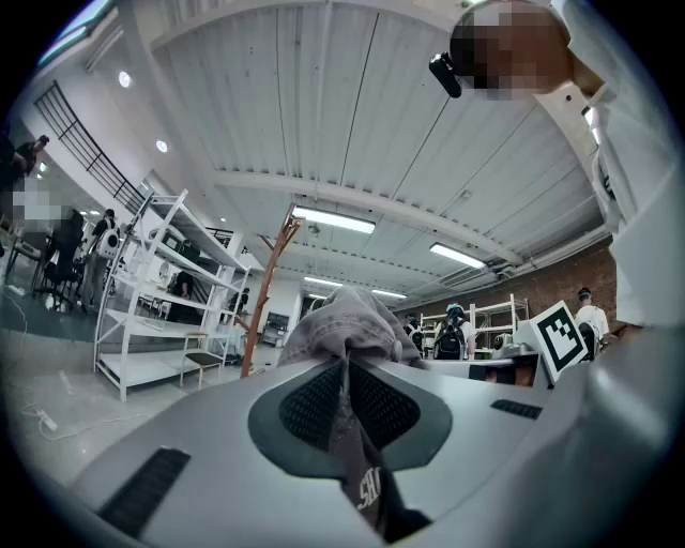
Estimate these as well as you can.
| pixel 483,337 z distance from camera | 2.86 m. |
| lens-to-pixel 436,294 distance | 4.54 m. |
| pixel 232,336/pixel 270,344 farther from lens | Pixel 270,344. |
